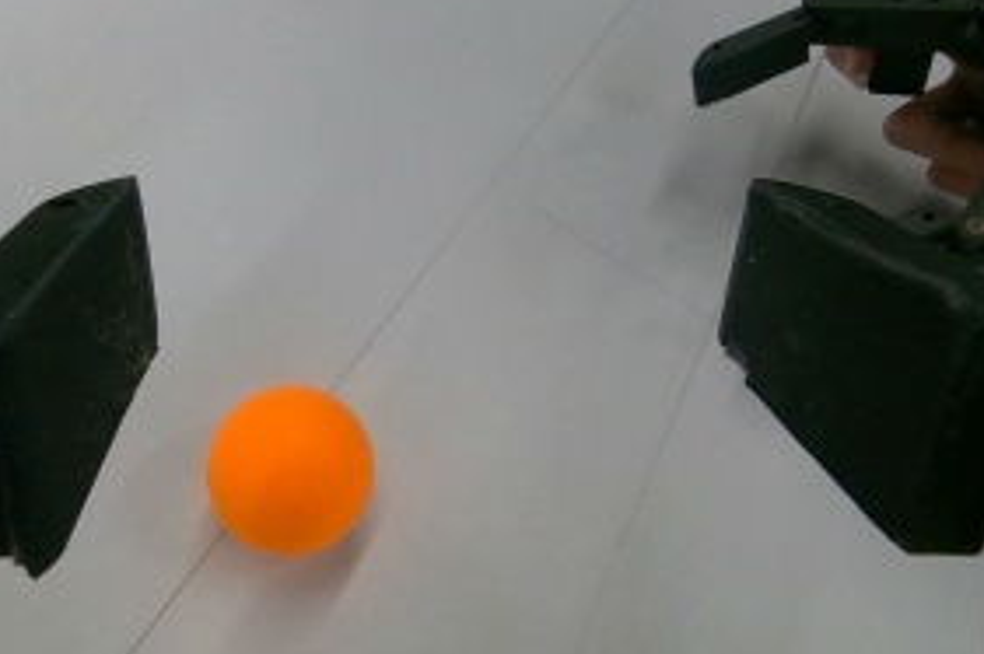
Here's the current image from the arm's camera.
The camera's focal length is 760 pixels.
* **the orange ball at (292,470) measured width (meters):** 0.039
